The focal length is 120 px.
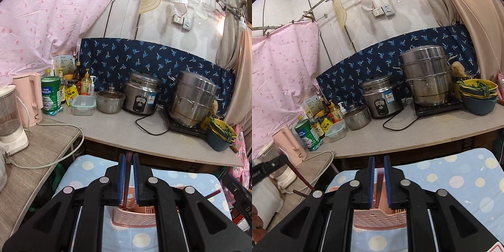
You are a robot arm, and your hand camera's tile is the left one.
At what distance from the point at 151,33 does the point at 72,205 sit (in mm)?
1167

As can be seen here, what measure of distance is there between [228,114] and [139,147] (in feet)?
3.00

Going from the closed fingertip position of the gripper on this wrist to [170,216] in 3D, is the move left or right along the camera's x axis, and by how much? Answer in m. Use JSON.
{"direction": "right", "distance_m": 0.019}

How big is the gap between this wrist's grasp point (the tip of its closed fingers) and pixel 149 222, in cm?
23.3

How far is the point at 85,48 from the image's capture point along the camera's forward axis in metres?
0.85

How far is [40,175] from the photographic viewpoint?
0.889ft

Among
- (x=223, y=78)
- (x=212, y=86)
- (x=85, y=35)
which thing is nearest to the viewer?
(x=212, y=86)

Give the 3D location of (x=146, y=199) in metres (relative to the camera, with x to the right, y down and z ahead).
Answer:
(0.012, 0.046, 0.064)

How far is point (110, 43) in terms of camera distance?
2.653 ft

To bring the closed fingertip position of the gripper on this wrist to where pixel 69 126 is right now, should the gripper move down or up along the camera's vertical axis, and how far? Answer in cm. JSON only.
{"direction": "up", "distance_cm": 3.1}

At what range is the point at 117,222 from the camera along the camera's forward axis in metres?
0.24

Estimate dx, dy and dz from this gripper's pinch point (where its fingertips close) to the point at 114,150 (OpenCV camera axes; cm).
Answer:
(-6.3, 8.9, 46.3)

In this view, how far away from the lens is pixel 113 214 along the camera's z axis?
0.923 feet

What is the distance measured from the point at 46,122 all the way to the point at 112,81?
0.69m

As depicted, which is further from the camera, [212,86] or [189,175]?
[212,86]

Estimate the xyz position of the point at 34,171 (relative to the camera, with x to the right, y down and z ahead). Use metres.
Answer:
(-0.288, 0.143, 0.273)

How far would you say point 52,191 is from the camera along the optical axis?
0.47 meters

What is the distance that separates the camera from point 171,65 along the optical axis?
81.7cm

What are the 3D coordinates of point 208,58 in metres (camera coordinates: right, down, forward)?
(0.787, -0.650, 0.804)

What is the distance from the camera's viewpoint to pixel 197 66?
774 mm

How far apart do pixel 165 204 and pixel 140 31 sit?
1160 millimetres

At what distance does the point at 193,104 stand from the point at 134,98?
1.177 ft

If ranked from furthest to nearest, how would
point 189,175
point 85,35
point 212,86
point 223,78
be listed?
point 85,35 > point 223,78 > point 212,86 > point 189,175

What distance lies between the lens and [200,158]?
51.7 centimetres

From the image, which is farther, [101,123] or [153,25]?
[153,25]

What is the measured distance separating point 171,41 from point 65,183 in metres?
1.22

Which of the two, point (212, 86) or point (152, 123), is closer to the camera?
point (212, 86)
